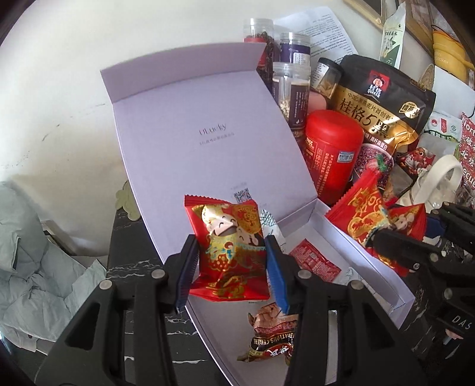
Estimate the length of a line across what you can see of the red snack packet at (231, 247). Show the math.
Actual size ≈ 4.0 cm
Edge pixels: (200, 249), (264, 245)
Apparent size = √((264 - 200)² + (249 - 245)²) = 64 px
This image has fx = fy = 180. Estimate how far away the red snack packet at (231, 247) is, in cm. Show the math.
Depth = focal length × actual size / apparent size = 180 × 4.0 / 64 = 11.2 cm
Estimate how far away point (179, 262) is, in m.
0.086
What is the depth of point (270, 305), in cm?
16.9
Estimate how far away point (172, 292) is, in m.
0.067
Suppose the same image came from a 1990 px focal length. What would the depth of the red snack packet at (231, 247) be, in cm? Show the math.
Depth = focal length × actual size / apparent size = 1990 × 4.0 / 64 = 124.4 cm
